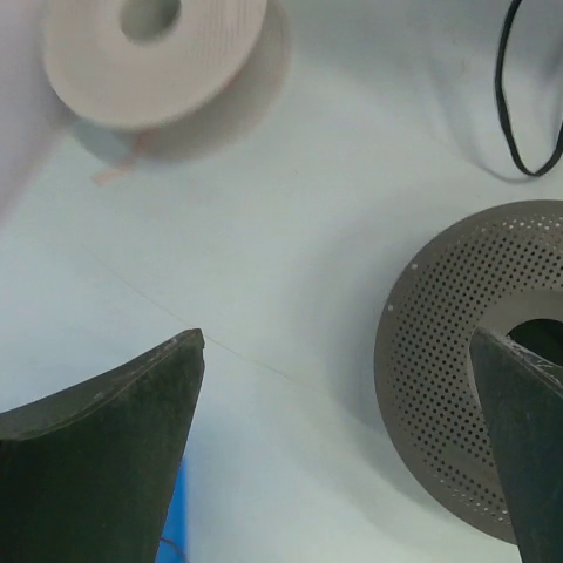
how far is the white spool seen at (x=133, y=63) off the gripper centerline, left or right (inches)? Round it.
left: 6 in
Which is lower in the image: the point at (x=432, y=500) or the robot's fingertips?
the point at (x=432, y=500)
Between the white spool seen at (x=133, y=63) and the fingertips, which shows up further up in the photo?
the white spool seen at (x=133, y=63)
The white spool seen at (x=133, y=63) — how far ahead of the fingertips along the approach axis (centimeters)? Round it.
29 cm
